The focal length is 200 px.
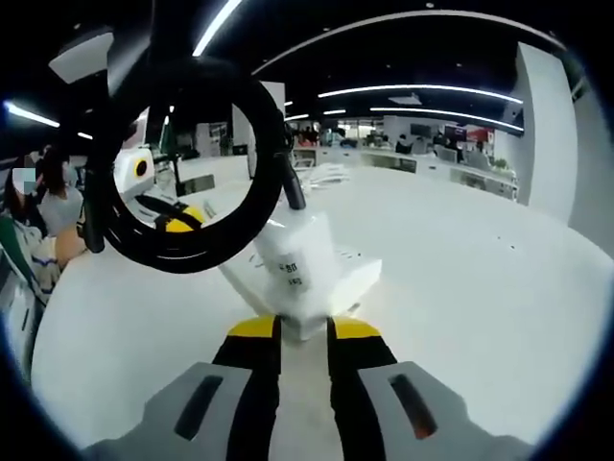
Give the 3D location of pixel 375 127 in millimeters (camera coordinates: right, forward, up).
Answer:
(1782, 4402, 2609)

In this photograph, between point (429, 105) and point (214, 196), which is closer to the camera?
point (214, 196)

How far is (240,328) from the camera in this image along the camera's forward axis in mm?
90

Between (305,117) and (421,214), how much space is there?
5.10 meters

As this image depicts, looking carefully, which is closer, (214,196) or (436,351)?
(436,351)

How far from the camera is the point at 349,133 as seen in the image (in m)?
4.61

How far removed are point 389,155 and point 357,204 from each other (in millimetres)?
2605

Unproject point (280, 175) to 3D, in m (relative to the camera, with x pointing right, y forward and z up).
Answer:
(-0.010, 0.085, 0.024)

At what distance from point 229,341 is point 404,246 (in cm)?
22.9

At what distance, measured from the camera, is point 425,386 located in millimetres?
44

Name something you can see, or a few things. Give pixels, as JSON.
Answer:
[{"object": "looped black cable", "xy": [182, 158]}]

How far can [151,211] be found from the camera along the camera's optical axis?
0.750 feet

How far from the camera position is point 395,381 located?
0.05m

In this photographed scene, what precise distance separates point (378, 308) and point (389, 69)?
4.44m

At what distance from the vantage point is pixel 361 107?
4.32m

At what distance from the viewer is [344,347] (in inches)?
3.00

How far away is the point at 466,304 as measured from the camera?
5.24 inches

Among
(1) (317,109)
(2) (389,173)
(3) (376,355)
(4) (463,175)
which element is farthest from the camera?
(1) (317,109)
